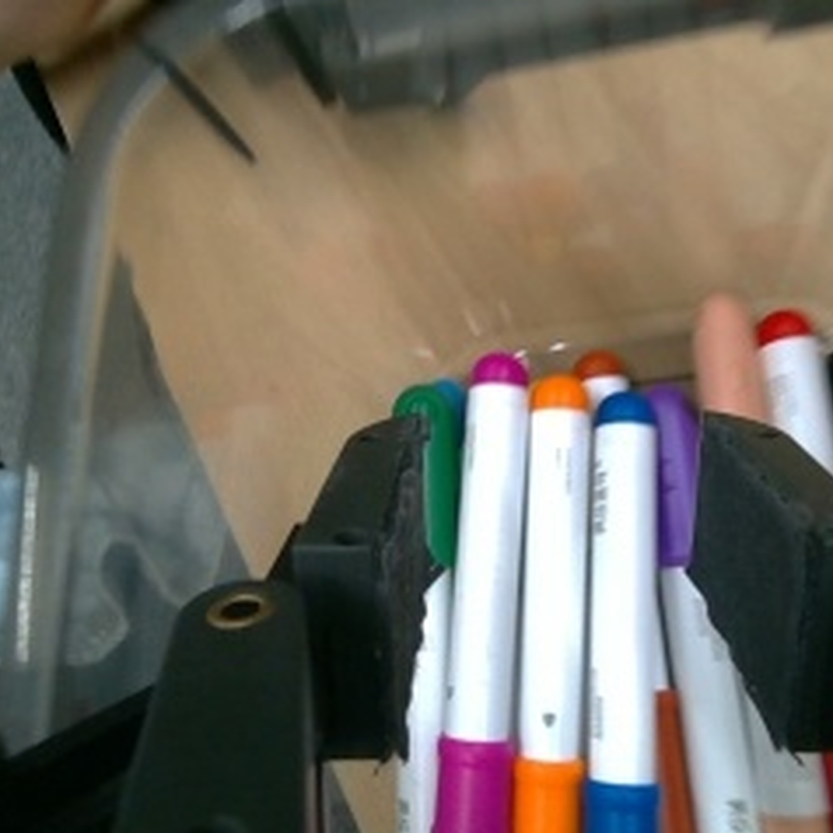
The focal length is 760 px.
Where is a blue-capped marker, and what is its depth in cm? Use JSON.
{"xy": [621, 806], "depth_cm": 16.2}
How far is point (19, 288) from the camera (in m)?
1.101
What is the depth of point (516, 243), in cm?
24.0
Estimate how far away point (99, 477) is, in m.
0.111
